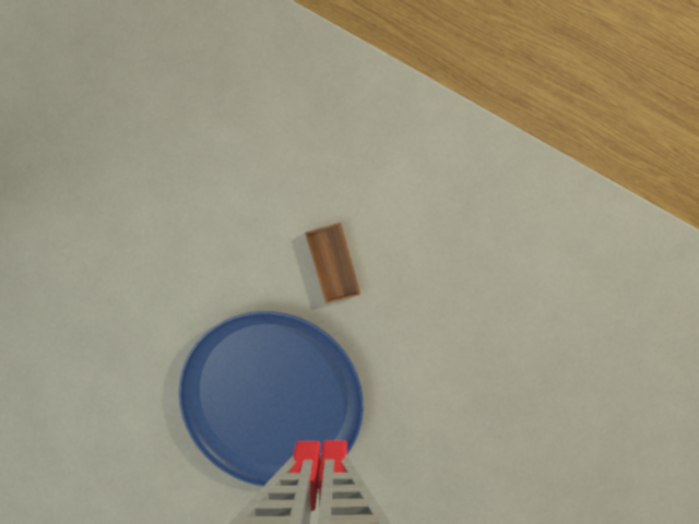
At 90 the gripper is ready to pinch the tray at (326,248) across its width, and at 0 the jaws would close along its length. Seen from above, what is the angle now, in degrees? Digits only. 75
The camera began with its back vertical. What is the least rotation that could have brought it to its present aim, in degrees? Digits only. 80
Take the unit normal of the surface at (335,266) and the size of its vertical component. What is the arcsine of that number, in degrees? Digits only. 90
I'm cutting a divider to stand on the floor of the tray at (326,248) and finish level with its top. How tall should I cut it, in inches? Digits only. 0.3
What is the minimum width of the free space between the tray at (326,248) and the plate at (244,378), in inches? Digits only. 0.9
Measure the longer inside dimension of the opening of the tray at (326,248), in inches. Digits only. 2.6
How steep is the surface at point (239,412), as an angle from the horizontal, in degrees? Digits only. 0
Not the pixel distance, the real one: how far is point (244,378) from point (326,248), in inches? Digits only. 6.1
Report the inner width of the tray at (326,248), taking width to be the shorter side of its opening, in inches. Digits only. 1.2
